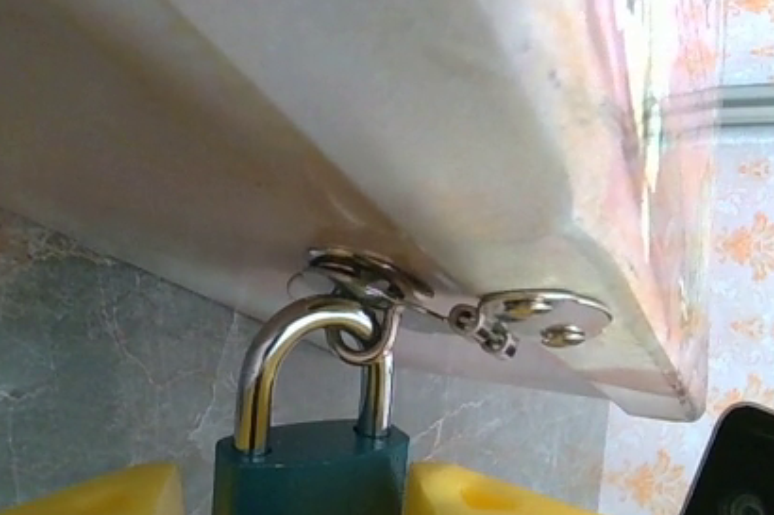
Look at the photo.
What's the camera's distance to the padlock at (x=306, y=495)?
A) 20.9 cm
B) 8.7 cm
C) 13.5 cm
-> B) 8.7 cm
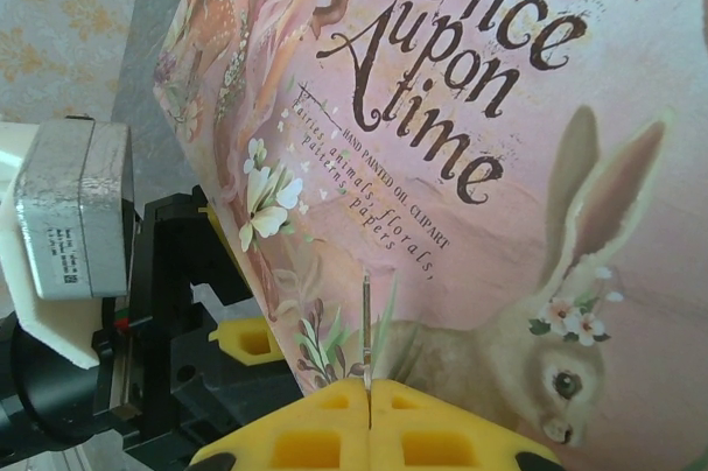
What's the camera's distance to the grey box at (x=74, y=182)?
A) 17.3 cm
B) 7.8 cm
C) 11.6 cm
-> C) 11.6 cm
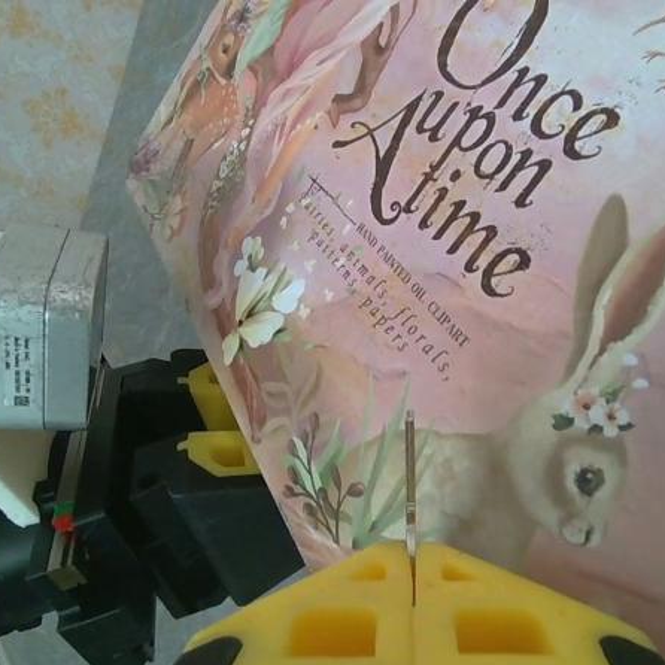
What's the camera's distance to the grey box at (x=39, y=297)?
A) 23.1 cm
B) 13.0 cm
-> B) 13.0 cm
